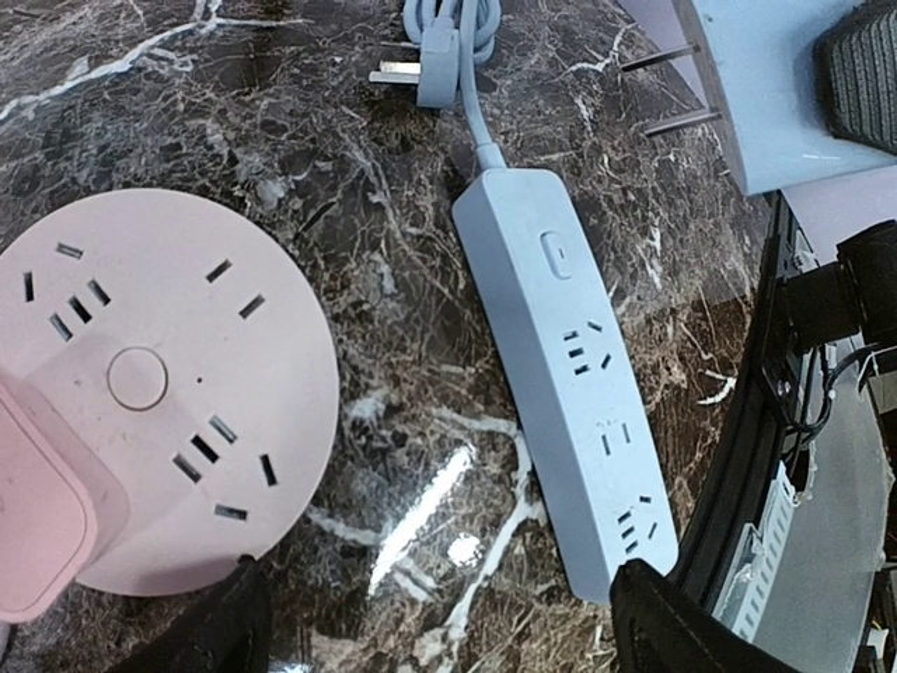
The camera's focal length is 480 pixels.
To tow the round pink socket hub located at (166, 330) over to the plug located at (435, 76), which way should the robot drag it, left or right? right
Does the round pink socket hub sit sideways between the plug and the image's left edge? yes
Taking the top-left corner as the origin, which would have the maximum y pixel coordinate, the plug or the white power strip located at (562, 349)? the white power strip
After a horizontal flip of this photo, the gripper would be on which side of the white power strip: left or right? right
From the camera's perspective, if the gripper moves sideways to knock the white power strip aside, is the gripper side closest to the white power strip its right or left? right
Suppose the gripper picks items starting from the bottom of the frame and working up. Which of the plug or the white power strip does it pick second? the plug
